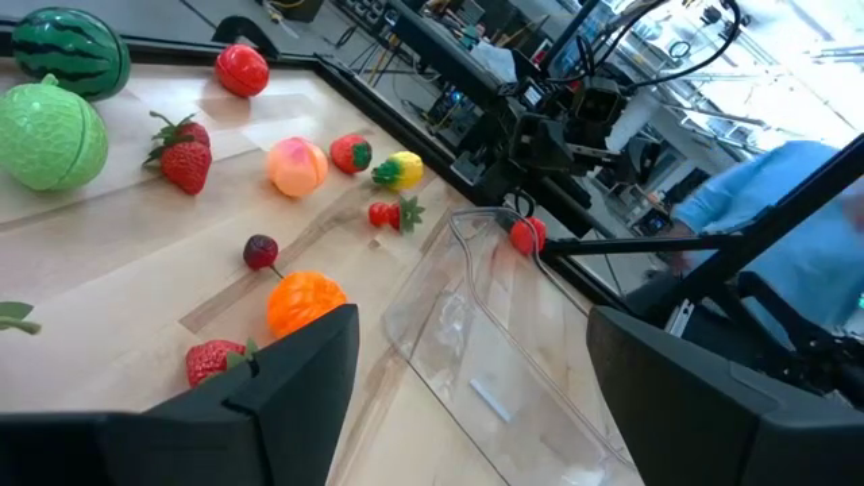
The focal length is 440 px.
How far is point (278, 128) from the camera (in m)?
0.400
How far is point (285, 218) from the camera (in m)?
0.316
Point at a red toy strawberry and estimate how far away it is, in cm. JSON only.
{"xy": [400, 213], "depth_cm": 40.1}
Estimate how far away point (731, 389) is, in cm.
6.5
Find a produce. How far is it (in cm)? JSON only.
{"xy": [68, 45], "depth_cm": 27.6}
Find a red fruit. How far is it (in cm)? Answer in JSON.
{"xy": [208, 355], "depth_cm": 20.2}
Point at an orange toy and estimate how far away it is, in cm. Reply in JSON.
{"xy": [292, 299], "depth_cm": 24.5}
